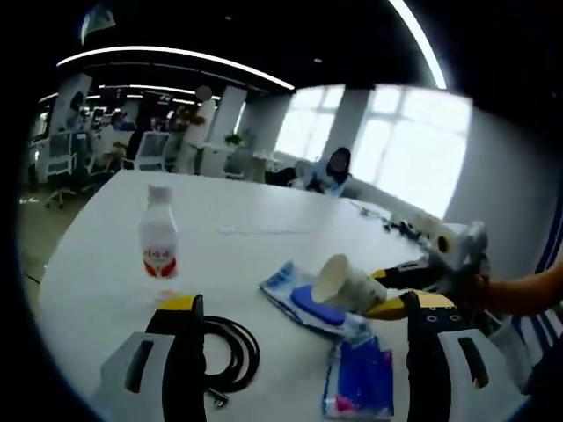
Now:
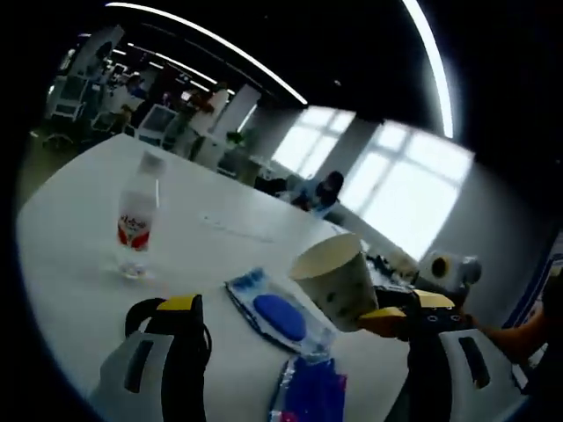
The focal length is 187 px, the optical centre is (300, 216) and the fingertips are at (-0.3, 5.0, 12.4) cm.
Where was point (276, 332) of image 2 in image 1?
[318, 321]
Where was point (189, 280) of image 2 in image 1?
[226, 292]
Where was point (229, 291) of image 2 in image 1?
[265, 292]
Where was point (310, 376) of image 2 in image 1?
[356, 358]
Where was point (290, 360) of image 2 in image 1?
[337, 346]
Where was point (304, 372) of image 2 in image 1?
[350, 354]
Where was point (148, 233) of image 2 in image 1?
[174, 259]
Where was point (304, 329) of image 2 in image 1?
[344, 312]
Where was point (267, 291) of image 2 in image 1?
[301, 282]
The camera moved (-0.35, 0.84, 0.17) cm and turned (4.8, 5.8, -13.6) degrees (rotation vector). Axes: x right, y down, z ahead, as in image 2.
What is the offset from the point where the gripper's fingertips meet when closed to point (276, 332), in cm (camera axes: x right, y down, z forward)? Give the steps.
Same point in image 1: (318, 321)
Lens distortion: too large to triangulate
Depth by eye ~ 26.5 cm
Right of the camera ~ -4.0 cm
Down from the camera ~ 19.2 cm
Offset = (right, down, depth) - fingertips = (-4.0, 19.2, 26.5) - (-0.3, 5.0, 12.4) = (-3.7, 14.2, 14.1) cm
Would the fingertips close on that exact spot? no
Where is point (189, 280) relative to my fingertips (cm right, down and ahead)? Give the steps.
Same point in image 1: (226, 292)
Lens distortion: too large to triangulate
Depth by eye ~ 25.4 cm
Right of the camera ~ -18.2 cm
Down from the camera ~ 10.5 cm
Offset = (right, down, depth) - fingertips = (-18.2, 10.5, 25.4) - (-0.3, 5.0, 12.4) = (-17.9, 5.5, 13.0) cm
Would the fingertips close on that exact spot? no
